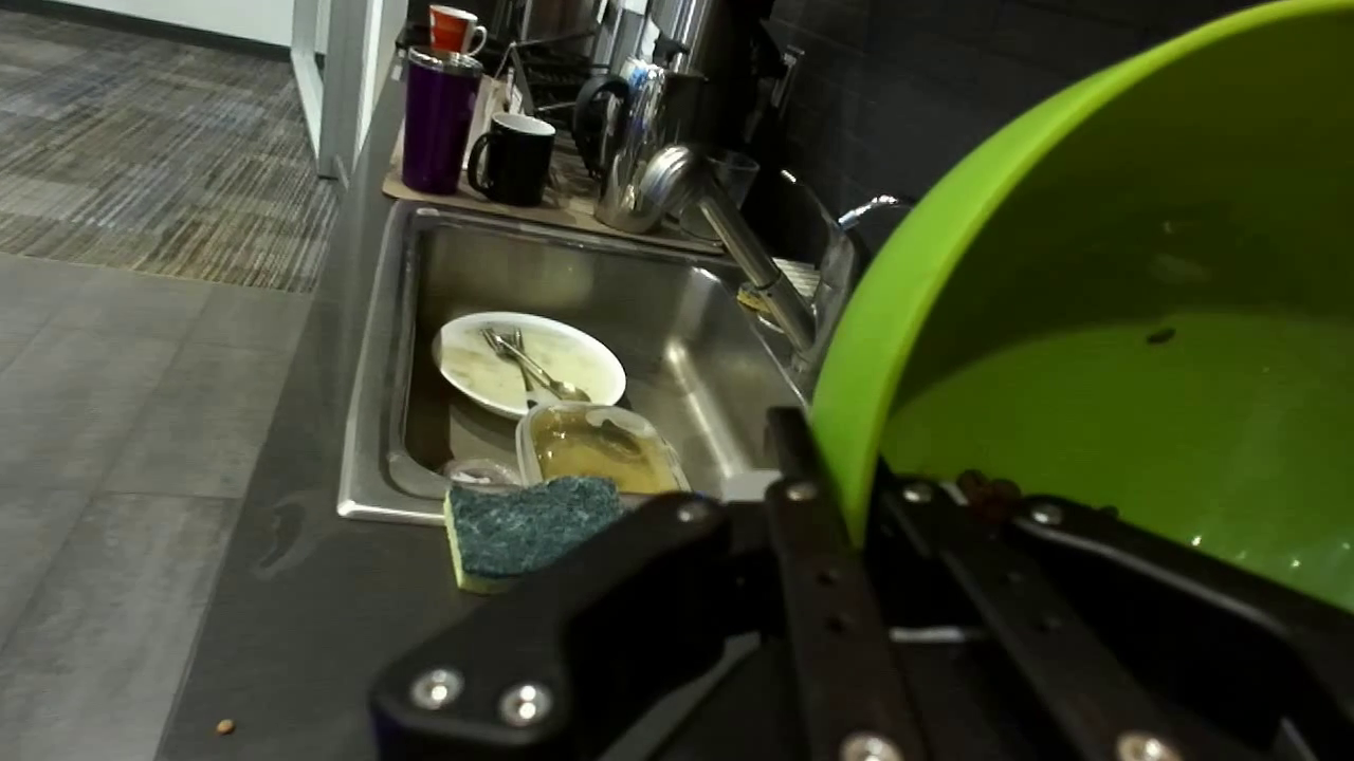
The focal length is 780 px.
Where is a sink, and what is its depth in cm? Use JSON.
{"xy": [692, 385], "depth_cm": 98.1}
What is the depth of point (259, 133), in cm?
364.2
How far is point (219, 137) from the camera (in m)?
3.436
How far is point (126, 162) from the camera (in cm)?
293.4
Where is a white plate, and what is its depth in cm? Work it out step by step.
Position in the image: (583, 354)
Opposite edges: (438, 365), (621, 365)
Size in the image = 621 − 438 = 183 px
Physical size ≈ 21.3 cm
Depth = focal length × physical size ÷ size in the image = 780 × 21.3 ÷ 183 = 90.8 cm
